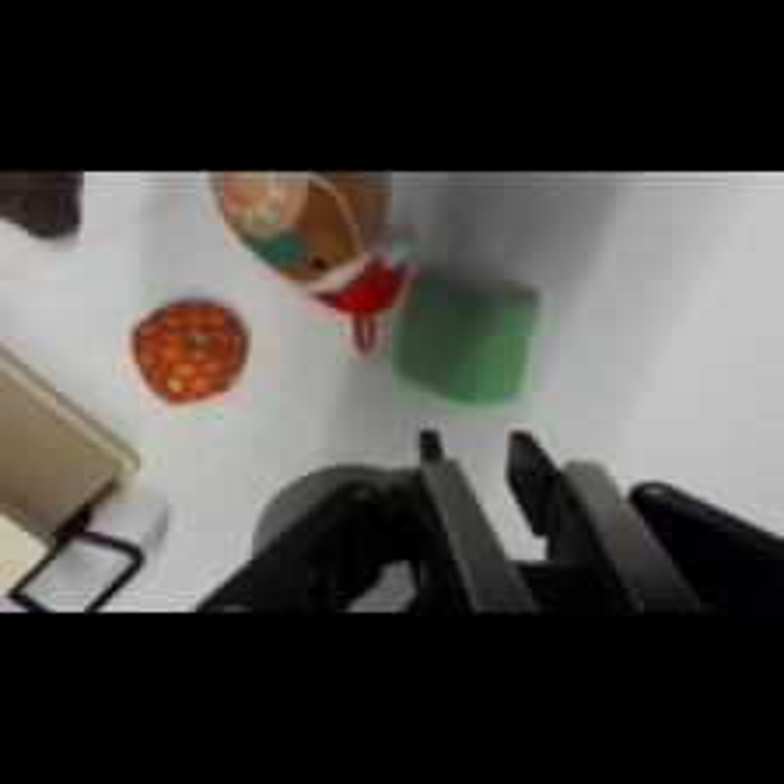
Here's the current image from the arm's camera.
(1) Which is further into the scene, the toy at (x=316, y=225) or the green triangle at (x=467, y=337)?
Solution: the green triangle
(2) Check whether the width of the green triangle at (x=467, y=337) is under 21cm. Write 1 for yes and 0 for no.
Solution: 1
